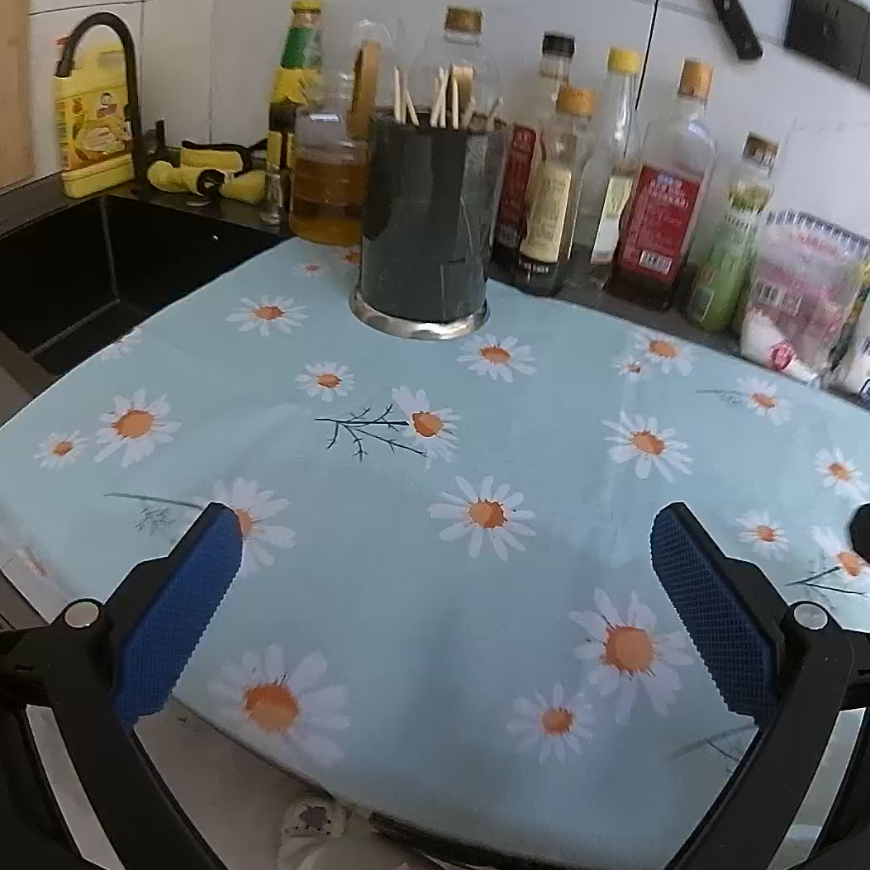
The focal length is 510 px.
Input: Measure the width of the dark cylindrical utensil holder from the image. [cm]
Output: Looks like 9.7 cm.
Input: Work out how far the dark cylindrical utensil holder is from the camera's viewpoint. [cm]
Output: Maybe 33.2 cm.
